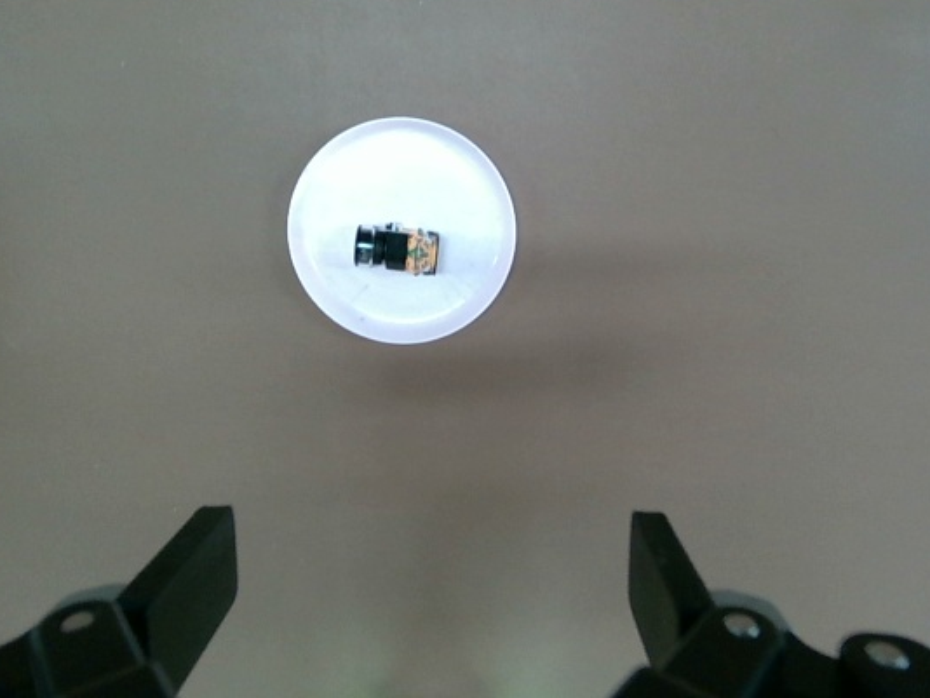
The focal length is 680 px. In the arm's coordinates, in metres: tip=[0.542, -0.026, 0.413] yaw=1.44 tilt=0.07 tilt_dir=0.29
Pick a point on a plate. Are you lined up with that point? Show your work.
Plate: at (403, 169)
Going straight down, the gripper lands at: (451, 267)
Offset right in the picture ~ -0.038 m
Offset up in the picture ~ 0.082 m
Picture right, in the arm's axes = (cos(yaw), sin(yaw)) = (cos(1.44), sin(1.44)) = (0.130, 0.991)
Picture up, in the arm's axes = (-sin(yaw), cos(yaw)) = (-0.991, 0.130)
Move = offset right * picture right + offset up * picture up = -0.038 * (0.130, 0.991) + 0.082 * (-0.991, 0.130) = (-0.086, -0.027) m
Target = tip + move = (0.542, -0.026) + (-0.086, -0.027) = (0.456, -0.053) m
Length of the move = sqrt((-0.086)**2 + (-0.027)**2) = 0.090 m
Lined up (within 0.02 m)? 0.090 >= 0.02, so no
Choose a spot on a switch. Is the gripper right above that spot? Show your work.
Switch: at (396, 246)
Going straight down, the gripper lands at: (451, 267)
Offset right in the picture ~ -0.043 m
Offset up in the picture ~ 0.022 m
Picture right, in the arm's axes = (cos(yaw), sin(yaw)) = (cos(1.44), sin(1.44)) = (0.130, 0.991)
Picture up, in the arm's axes = (-sin(yaw), cos(yaw)) = (-0.991, 0.130)
Move = offset right * picture right + offset up * picture up = -0.043 * (0.130, 0.991) + 0.022 * (-0.991, 0.130) = (-0.027, -0.040) m
Target = tip + move = (0.542, -0.026) + (-0.027, -0.040) = (0.515, -0.066) m
Length of the move = sqrt((-0.027)**2 + (-0.040)**2) = 0.048 m
Lined up (within 0.02 m)? 0.048 >= 0.02, so no
